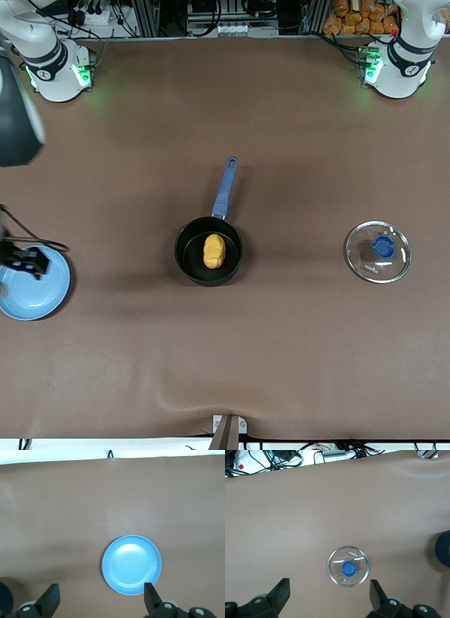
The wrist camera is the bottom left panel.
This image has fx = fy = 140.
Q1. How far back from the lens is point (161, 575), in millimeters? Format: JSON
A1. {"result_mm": 504}

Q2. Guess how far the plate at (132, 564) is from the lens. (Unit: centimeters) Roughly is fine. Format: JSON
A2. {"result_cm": 49}

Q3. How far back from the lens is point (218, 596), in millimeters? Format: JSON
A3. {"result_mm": 528}

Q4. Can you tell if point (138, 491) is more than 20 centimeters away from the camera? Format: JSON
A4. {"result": true}

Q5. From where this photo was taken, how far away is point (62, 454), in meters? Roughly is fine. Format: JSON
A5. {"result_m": 0.46}

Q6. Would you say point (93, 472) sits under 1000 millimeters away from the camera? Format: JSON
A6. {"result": true}

